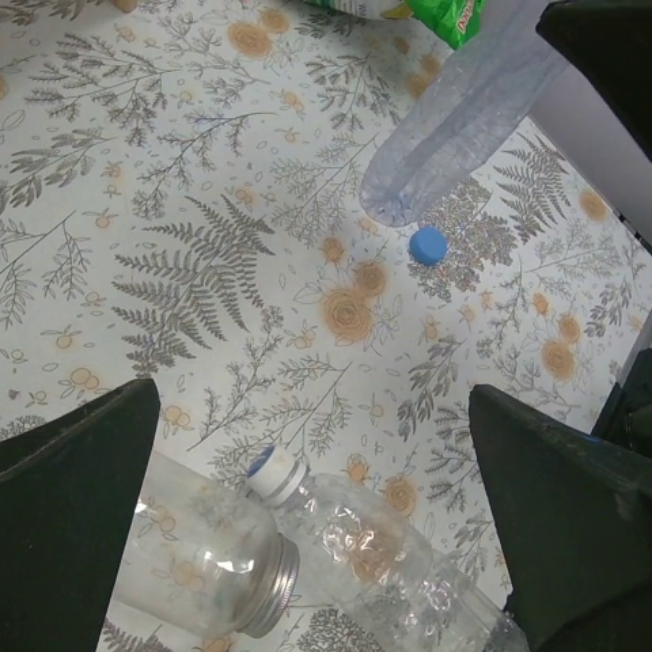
Should the robot move its gripper left or right to get away from the cap at <428, 245>?
=> Left.
Does the bottle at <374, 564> sit left of your fingertips? (yes/no)
=> No.
Considering only the image's vertical axis, to reach the bottle, which way does the cap at <428, 245> need to move?
=> Down.
